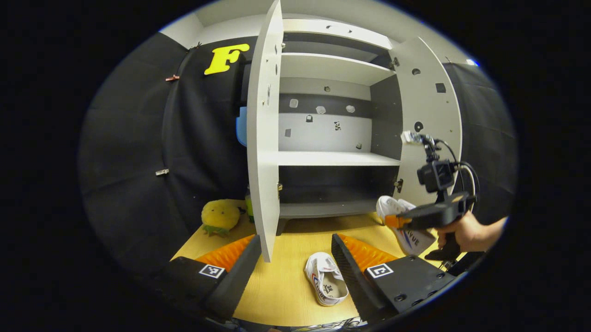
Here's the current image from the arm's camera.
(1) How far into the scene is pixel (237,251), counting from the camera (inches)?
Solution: Roughly 4.1in.
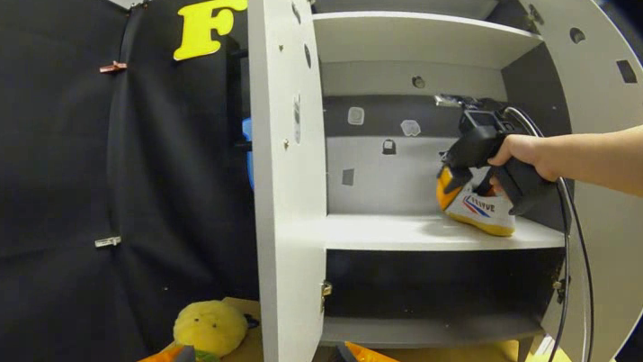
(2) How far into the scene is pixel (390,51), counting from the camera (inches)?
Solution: Roughly 24.6in.
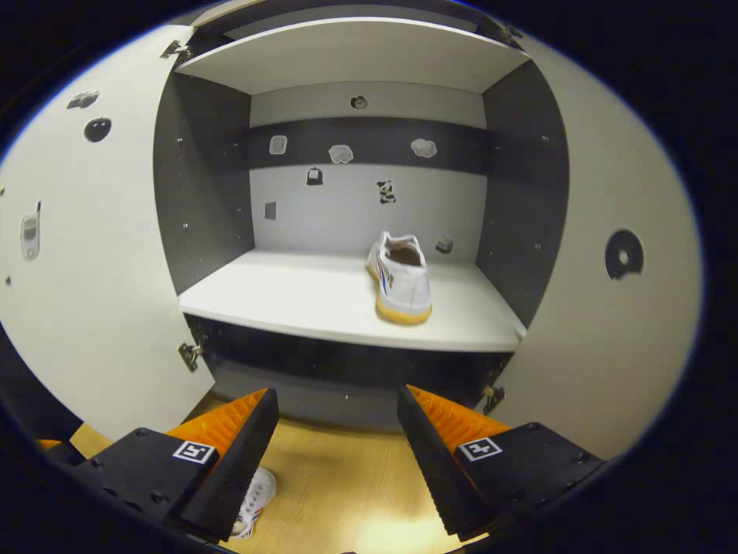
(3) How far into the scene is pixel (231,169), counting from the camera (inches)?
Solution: Roughly 15.1in.
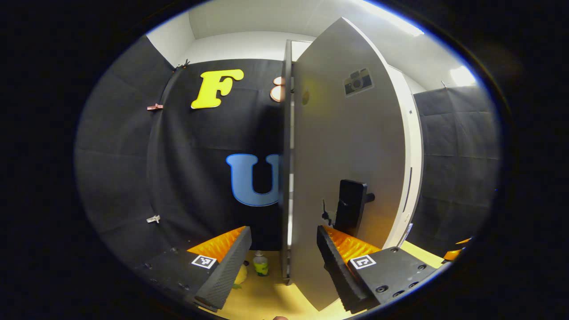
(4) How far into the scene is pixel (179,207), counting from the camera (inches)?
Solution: Roughly 22.9in.
